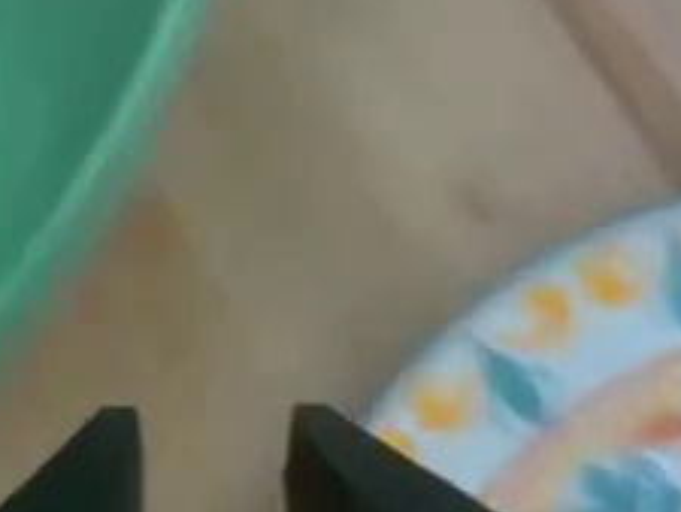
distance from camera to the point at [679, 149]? 20.7 cm
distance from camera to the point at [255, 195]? 20.7 cm
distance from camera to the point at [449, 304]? 20.1 cm
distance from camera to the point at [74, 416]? 19.8 cm
